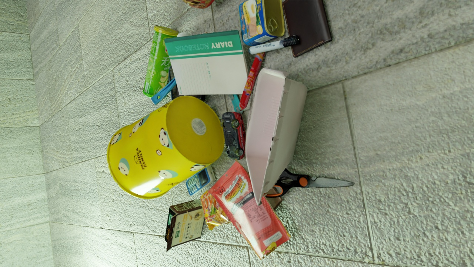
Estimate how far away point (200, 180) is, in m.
0.954
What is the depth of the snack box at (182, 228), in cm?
95.2
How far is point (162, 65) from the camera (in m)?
1.011
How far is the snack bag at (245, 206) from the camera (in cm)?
76.4
